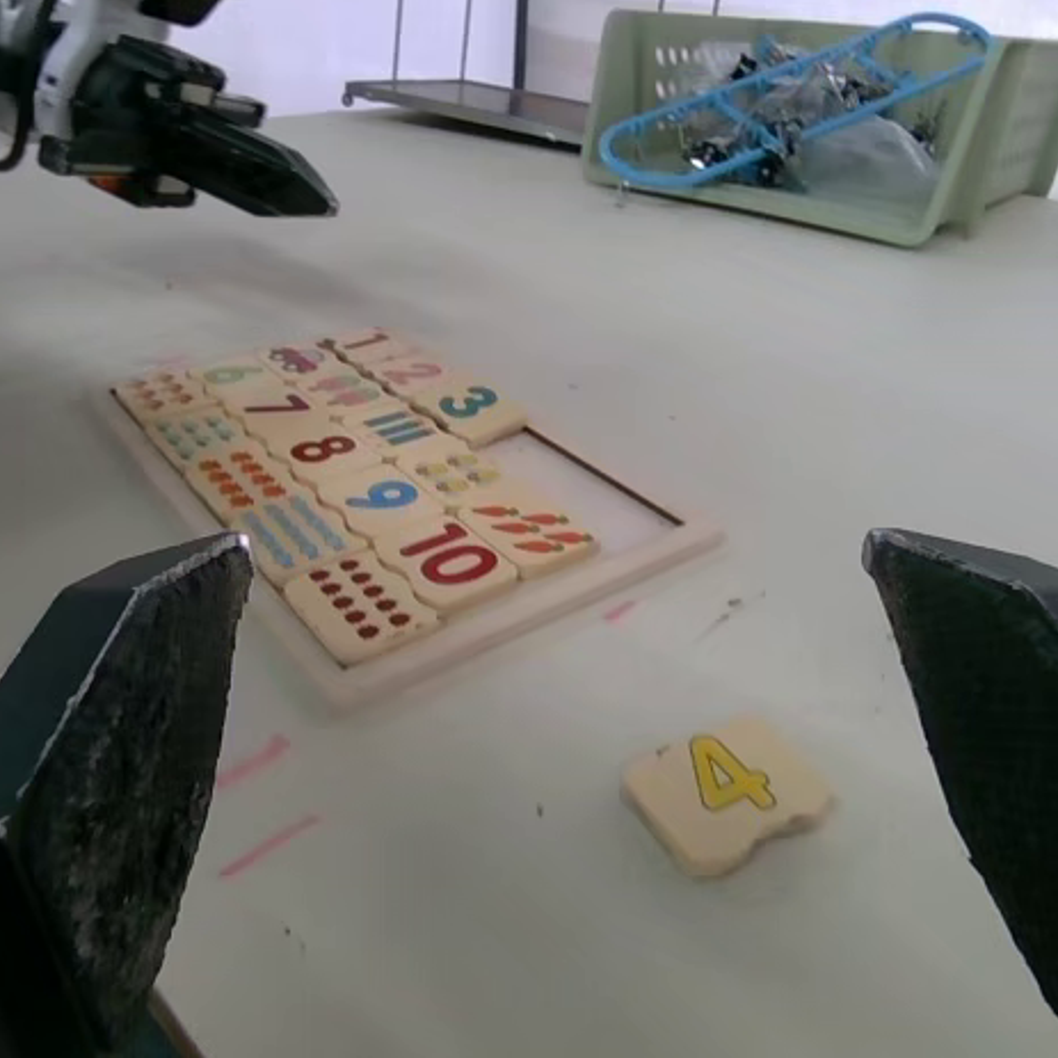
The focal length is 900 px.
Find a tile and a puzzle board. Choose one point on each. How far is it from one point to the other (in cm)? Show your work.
Tile: at (714, 794), depth ≈ 17.5 cm
Puzzle board: at (423, 526), depth ≈ 25.4 cm
Gap across the image ≈ 8.0 cm
Depth gap = 25.4 - 17.5 = 7.9 cm
Straight-line distance = sqrt(gap across the image^2 + depth gap^2) = sqrt(8.0^2 + 7.9^2) = 11.2 cm
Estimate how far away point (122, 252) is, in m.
0.485
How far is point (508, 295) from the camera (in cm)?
43.3
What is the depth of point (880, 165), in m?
0.602
